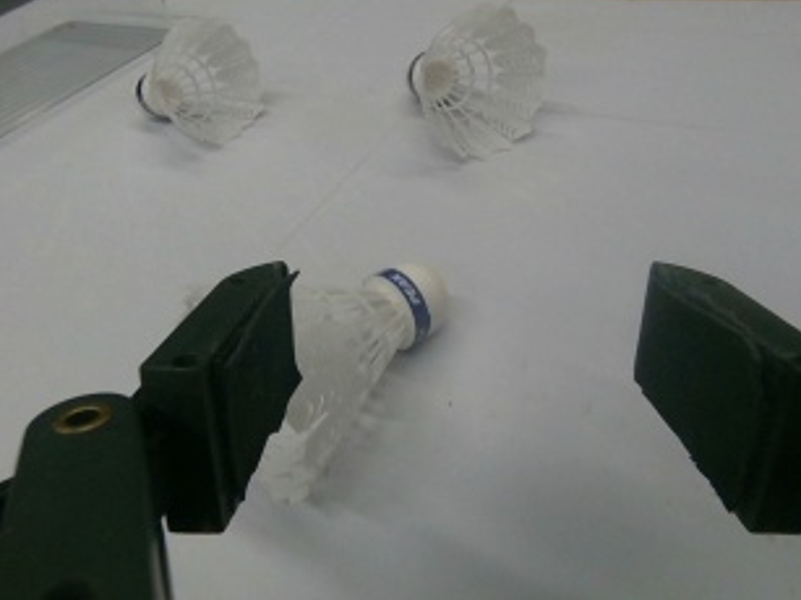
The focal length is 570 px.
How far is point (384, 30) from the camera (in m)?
0.390
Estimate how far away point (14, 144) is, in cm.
34.6
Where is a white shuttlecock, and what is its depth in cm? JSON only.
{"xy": [202, 84], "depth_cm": 32.8}
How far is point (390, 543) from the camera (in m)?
0.144
